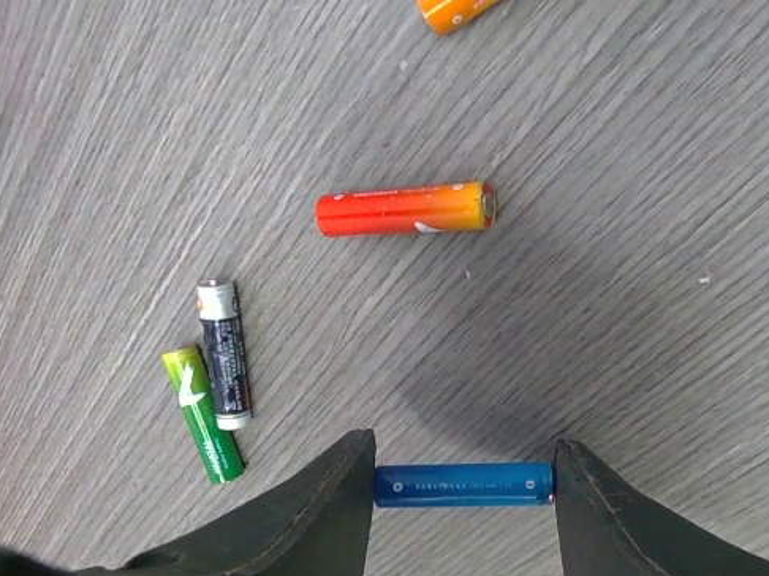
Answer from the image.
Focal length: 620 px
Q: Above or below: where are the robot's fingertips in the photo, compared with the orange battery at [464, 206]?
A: below
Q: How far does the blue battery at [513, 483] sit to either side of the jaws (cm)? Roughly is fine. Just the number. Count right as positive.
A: 1
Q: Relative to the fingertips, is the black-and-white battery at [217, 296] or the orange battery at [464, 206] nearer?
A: orange battery
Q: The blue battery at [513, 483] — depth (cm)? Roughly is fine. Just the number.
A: 14
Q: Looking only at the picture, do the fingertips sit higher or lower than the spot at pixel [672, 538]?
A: higher
